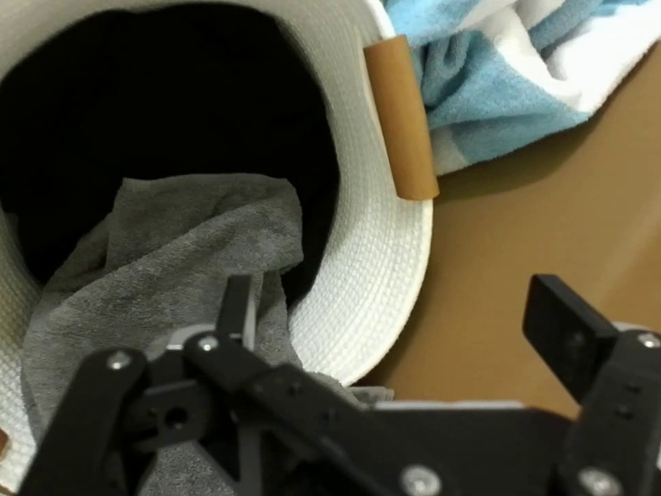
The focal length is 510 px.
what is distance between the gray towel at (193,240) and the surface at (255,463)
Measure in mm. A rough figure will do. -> 370
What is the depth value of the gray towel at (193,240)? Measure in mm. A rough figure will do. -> 448
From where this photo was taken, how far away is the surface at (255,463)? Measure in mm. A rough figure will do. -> 98
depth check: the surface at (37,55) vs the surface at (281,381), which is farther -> surface at (37,55)
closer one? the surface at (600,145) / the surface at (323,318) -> surface at (600,145)
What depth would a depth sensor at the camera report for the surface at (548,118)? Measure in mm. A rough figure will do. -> 383
